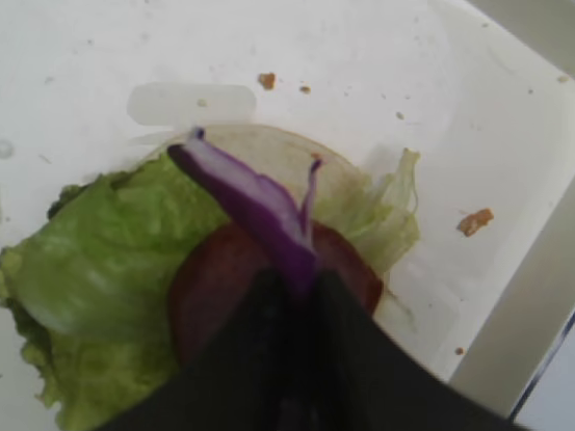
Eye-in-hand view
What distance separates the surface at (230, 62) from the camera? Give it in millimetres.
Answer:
158 millimetres.
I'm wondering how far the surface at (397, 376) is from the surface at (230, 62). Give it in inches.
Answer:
4.5 inches.
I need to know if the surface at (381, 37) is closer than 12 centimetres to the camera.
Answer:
No.
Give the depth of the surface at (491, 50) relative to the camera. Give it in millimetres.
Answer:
171 millimetres.
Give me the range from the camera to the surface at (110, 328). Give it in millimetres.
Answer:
135 millimetres.
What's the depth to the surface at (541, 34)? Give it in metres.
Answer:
0.167 metres.
